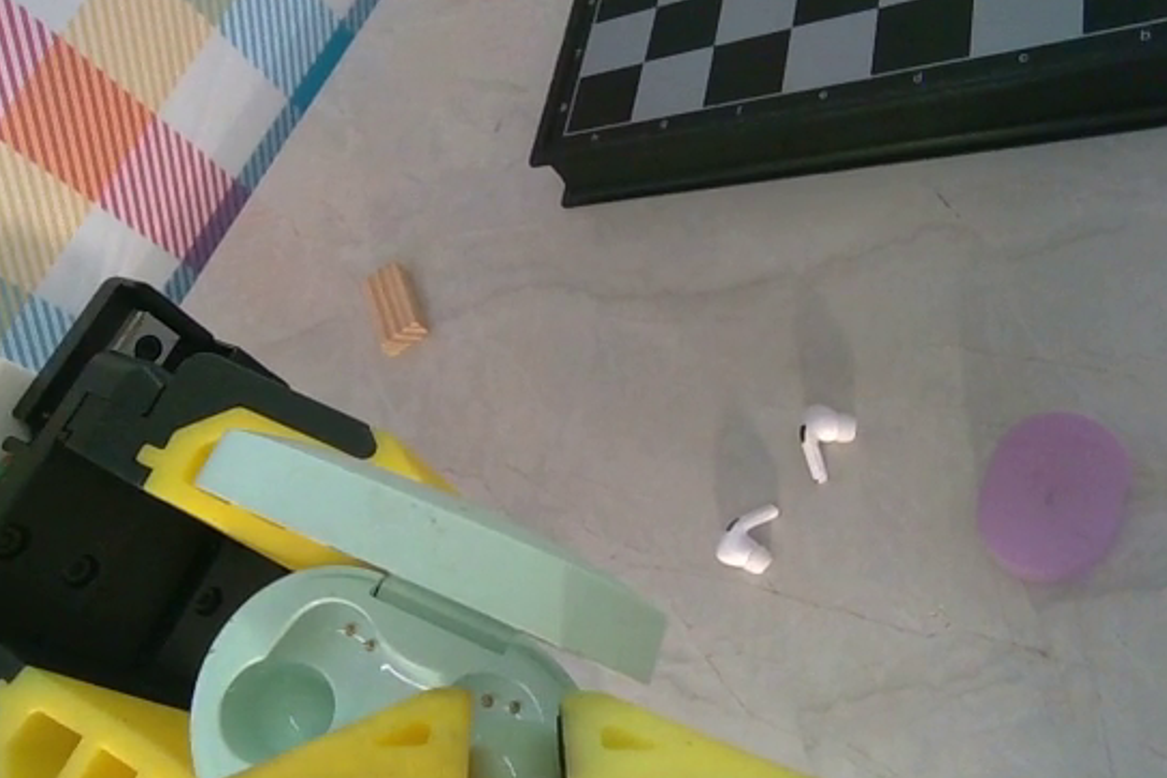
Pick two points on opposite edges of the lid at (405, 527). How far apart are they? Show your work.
True size ≈ 5.3 cm
Endpoints: (217, 445), (660, 639)
Apparent size = √((660 − 217)² + (639 − 445)²) = 484 px
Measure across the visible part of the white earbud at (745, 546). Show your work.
True size ≈ 2.5 cm
Endpoints: (742, 569), (750, 511)
Apparent size = √((750 − 742)² + (569 − 511)²) = 59 px
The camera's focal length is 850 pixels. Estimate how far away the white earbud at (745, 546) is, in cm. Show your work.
Distance from the camera = focal length × true size ÷ apparent size = 850 × 2.5 ÷ 59 = 36.0 cm
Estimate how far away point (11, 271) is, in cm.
64.9
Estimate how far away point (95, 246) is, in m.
0.687
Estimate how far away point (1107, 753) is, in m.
0.274
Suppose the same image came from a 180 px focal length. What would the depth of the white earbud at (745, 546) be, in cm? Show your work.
Distance from the camera = focal length × true size ÷ apparent size = 180 × 2.5 ÷ 59 = 7.6 cm
